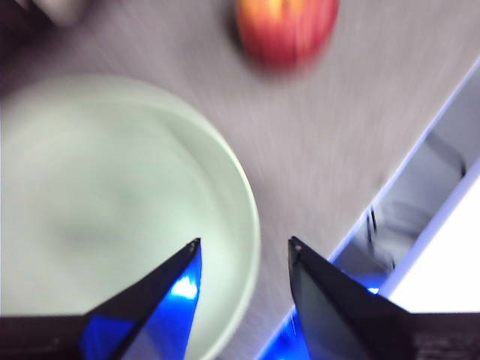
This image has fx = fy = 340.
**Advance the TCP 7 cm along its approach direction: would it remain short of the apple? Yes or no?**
Yes.

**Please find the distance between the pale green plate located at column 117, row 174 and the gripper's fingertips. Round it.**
15 cm.

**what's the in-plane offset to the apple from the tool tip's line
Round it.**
Right by 3 cm; up by 8 cm.

